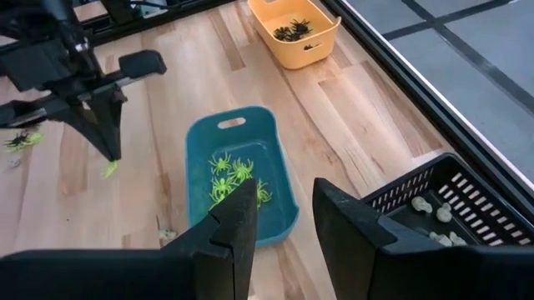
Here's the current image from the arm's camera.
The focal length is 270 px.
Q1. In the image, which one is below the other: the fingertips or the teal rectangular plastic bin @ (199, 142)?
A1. The fingertips

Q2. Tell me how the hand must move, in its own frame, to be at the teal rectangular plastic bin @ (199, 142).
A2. Left: 0.089 m, then down: 0.053 m, then forward: 0.210 m

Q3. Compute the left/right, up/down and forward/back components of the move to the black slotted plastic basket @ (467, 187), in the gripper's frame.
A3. Right: 0.180 m, then down: 0.069 m, then forward: 0.129 m

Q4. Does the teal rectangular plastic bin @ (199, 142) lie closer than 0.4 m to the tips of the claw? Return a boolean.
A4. True

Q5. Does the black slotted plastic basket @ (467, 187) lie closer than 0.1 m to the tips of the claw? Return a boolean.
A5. False

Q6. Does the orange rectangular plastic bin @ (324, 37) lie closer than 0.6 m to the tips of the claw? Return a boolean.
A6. True

